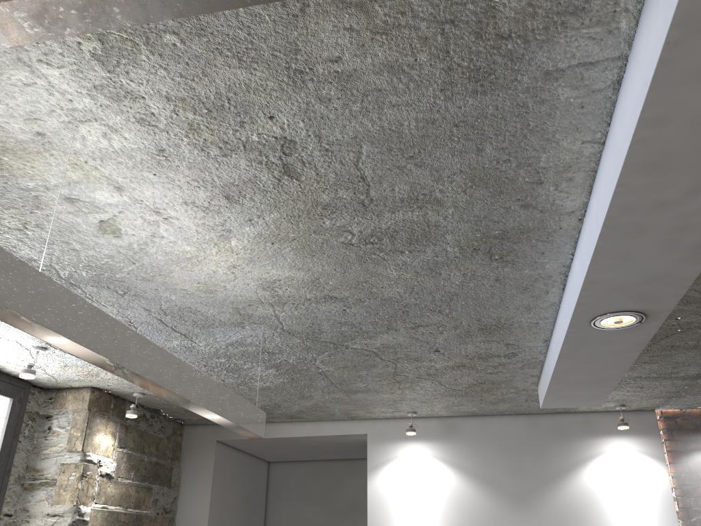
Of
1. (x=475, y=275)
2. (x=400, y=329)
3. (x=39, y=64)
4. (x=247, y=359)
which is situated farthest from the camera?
(x=247, y=359)

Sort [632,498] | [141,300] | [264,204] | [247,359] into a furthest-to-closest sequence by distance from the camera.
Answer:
[632,498] → [247,359] → [141,300] → [264,204]

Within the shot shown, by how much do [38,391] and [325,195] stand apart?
10.3 feet

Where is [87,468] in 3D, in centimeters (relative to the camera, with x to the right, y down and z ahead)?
(-167, 130, 385)

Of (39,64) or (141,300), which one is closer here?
(39,64)

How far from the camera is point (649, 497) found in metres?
4.28

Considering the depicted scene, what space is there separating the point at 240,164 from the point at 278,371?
216 cm

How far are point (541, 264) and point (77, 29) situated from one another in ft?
5.65

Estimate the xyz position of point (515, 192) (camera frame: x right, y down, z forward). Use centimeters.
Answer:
(49, -21, 181)

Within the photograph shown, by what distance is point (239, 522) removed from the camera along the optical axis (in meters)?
5.45

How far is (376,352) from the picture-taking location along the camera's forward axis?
328 cm

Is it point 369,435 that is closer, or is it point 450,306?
point 450,306

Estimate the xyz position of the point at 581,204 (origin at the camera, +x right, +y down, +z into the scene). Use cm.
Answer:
(71, -18, 187)

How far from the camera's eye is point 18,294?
130 cm

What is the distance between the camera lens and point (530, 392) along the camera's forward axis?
4.04 metres

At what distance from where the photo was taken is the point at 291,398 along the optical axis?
14.0 feet

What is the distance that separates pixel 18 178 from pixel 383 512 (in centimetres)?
375

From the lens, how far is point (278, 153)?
1646 millimetres

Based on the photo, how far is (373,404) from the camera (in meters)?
4.44

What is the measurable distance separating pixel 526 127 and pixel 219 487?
176 inches

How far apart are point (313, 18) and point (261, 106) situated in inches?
12.1

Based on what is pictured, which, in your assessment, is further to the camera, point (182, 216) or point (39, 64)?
point (182, 216)

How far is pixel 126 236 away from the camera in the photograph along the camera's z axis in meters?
2.09
